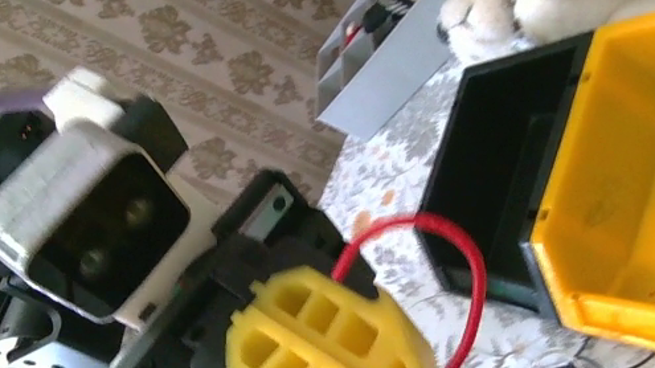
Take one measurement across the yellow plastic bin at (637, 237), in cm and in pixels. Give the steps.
Actual span ≈ 17.9 cm
Edge pixels: (635, 19), (635, 343)
Span in pixels = 343 − 19 = 324 px
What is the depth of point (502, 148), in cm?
42.9
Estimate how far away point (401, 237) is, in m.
0.56
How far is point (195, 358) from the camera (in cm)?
15.3
